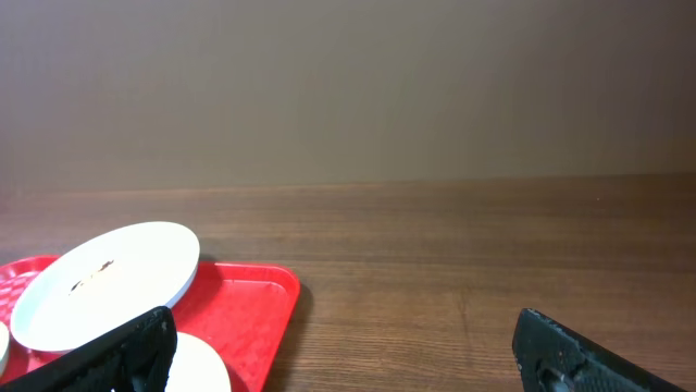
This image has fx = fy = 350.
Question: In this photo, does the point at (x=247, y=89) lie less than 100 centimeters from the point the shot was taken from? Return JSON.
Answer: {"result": true}

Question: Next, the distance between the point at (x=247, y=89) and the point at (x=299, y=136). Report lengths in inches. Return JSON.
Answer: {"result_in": 4.3}

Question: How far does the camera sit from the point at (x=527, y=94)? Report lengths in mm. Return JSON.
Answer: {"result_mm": 519}

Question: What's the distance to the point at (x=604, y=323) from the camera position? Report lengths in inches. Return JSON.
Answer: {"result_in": 12.2}

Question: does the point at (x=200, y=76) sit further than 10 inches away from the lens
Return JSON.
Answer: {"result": true}

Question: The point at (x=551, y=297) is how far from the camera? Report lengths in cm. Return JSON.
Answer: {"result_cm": 34.2}

